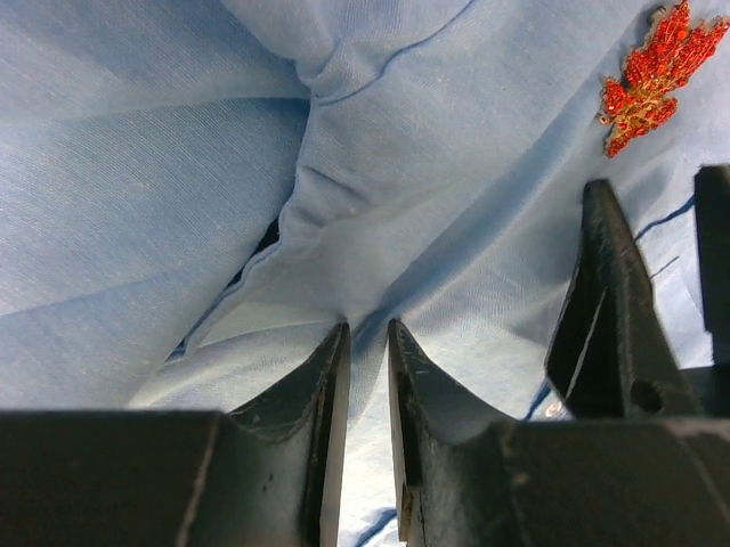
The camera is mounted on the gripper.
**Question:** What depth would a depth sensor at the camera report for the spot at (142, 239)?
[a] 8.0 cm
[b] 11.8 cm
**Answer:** a

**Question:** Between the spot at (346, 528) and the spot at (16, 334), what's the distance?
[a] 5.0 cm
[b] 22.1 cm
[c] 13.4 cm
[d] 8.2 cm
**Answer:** b

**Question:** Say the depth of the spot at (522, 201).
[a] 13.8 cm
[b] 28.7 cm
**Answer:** a

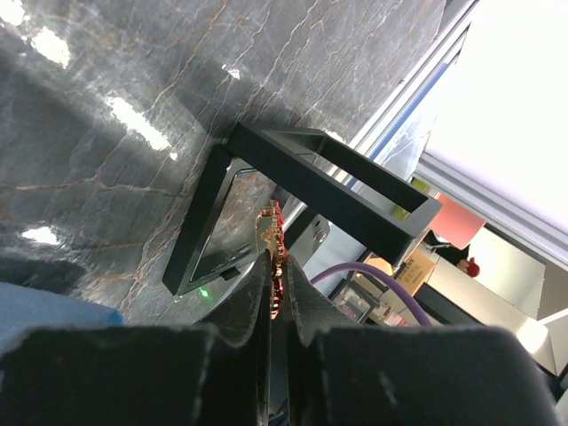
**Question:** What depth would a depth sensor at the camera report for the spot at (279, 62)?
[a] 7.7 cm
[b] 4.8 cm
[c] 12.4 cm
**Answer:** c

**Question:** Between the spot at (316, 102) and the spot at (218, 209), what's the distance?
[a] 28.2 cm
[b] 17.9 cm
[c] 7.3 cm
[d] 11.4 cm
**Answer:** c

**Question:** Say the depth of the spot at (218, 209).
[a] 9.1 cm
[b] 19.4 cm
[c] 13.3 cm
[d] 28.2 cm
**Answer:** c

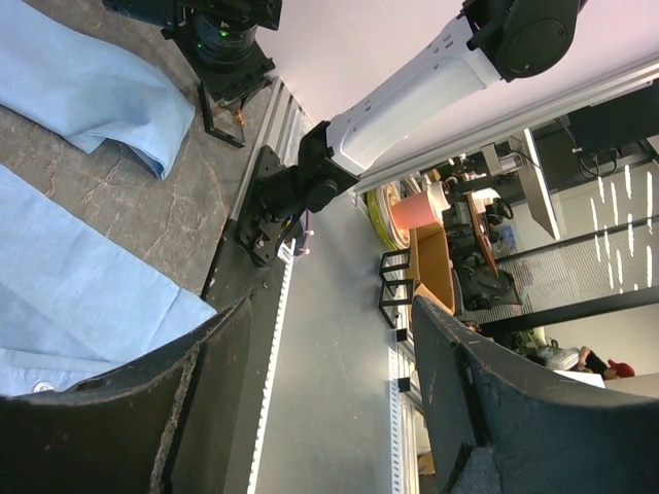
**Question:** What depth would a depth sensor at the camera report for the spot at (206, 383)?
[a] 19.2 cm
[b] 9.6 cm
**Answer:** b

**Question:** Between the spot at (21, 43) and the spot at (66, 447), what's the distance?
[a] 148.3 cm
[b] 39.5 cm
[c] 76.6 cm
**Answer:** b

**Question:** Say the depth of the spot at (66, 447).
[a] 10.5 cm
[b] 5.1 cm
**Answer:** b

